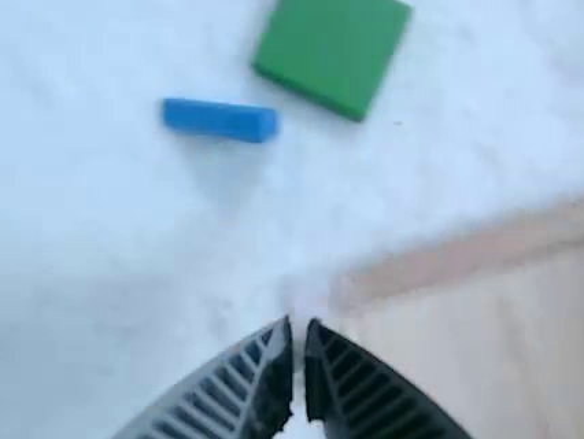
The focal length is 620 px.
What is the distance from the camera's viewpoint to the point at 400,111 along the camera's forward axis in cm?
18.1

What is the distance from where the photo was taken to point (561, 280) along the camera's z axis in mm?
175

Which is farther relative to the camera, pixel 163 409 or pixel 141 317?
pixel 141 317

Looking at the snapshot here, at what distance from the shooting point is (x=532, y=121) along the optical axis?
0.178m

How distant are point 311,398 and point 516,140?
105 mm

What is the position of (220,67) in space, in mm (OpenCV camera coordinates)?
(-21, -45, 185)

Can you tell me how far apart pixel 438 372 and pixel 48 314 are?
0.115 meters

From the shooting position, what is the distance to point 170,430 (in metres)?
0.095

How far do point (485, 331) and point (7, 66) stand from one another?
0.160m

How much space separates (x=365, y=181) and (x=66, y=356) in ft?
0.331

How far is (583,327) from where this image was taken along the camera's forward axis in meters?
0.174

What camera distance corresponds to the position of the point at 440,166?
17.9 centimetres

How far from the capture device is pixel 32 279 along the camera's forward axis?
18.6cm

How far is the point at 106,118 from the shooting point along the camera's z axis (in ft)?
0.611

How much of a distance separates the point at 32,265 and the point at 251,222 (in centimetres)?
6.5

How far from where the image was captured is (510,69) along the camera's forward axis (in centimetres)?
17.9

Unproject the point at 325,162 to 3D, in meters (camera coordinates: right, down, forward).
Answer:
(0.010, -0.017, 0.182)

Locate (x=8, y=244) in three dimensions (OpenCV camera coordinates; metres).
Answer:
(-0.083, 0.008, 0.187)

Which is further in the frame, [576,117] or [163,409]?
[576,117]

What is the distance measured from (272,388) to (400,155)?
0.092 metres
